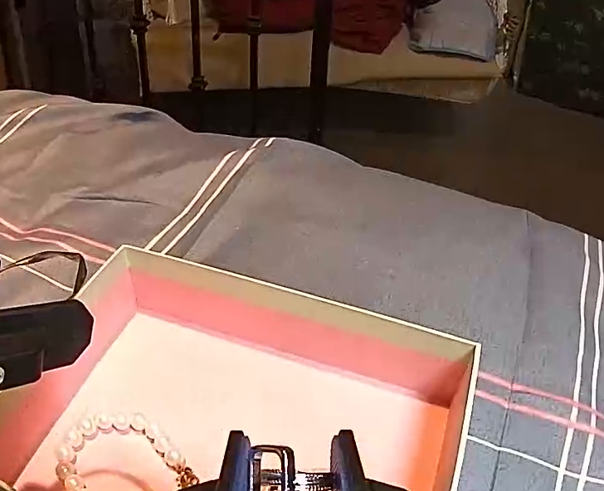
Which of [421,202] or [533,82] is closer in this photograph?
[421,202]

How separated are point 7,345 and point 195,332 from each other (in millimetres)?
196

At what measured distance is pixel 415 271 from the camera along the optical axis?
350mm

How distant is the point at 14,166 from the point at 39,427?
0.343 meters

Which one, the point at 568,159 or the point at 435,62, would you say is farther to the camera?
the point at 568,159

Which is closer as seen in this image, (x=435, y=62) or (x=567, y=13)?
(x=435, y=62)

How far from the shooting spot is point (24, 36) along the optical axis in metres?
1.157

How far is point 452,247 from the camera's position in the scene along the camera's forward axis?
376mm

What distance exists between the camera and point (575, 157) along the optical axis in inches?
68.56

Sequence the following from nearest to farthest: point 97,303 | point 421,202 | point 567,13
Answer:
point 97,303, point 421,202, point 567,13

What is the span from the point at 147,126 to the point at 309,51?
0.928 m

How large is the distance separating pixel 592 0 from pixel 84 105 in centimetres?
219.8

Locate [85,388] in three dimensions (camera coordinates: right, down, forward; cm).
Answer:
(-12.1, 7.7, 25.7)

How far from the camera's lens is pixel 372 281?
0.340m

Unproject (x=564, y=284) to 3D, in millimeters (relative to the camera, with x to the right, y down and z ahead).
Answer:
(196, 24, 345)

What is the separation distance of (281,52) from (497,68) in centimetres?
60.1

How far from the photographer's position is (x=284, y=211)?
0.397 meters

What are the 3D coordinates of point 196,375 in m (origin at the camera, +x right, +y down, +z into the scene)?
(-0.058, 0.071, 0.270)

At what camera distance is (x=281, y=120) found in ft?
5.206

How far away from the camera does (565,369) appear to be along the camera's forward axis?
11.14 inches

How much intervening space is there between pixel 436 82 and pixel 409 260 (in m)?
1.138

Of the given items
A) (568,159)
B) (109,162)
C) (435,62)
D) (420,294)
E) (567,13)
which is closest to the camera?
(420,294)

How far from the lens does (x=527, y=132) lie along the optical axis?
1.864 m
